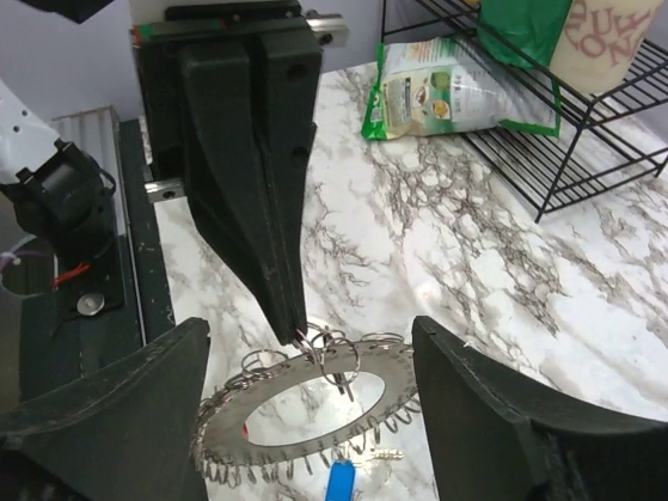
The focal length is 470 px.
| estimated depth of point (644,91) | 57.9 centimeters |
| farther one between point (568,7) and point (330,471) | point (568,7) |
| measured distance point (532,258) to point (568,7) | 26.7 centimeters |
